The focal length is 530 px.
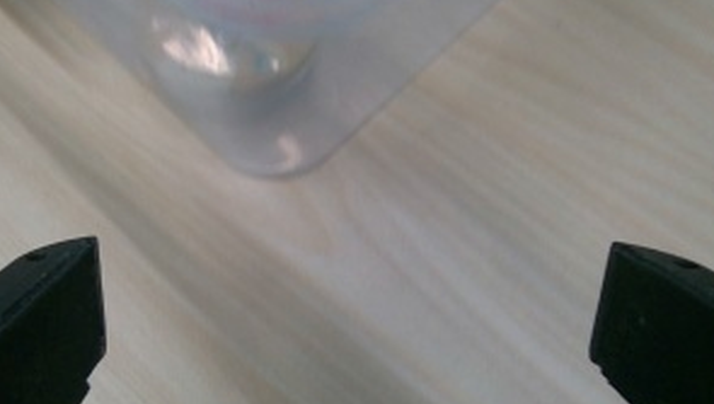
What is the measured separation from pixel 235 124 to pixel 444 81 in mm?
89

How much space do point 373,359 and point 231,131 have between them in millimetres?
102

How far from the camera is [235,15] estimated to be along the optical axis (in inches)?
8.78

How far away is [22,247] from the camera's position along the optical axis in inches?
6.88

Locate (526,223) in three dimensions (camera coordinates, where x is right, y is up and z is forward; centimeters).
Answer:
(6.4, -0.9, 21.2)

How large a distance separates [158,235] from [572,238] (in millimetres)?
157

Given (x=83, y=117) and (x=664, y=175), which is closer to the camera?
(x=83, y=117)

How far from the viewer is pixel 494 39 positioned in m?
0.240

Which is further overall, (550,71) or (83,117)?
(550,71)

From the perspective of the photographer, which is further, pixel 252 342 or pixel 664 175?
pixel 664 175

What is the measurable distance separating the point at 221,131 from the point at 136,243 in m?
0.054

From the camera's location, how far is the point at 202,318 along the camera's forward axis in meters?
0.178

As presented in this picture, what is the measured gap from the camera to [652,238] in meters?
0.218

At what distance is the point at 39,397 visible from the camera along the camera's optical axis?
6.6 centimetres

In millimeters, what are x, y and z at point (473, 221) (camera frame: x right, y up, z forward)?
(44, -8, 208)

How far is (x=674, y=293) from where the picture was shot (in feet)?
0.268

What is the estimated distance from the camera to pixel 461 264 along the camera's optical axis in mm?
201

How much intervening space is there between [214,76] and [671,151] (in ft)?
0.628

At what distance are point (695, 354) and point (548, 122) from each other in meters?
0.164

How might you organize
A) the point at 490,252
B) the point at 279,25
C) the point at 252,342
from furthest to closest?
the point at 279,25 → the point at 490,252 → the point at 252,342

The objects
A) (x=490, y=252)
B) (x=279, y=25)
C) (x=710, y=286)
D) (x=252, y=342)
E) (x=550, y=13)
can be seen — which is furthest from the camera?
(x=550, y=13)

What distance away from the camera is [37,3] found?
0.686 ft

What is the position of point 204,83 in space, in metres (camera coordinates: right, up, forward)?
(-0.062, 0.048, 0.210)
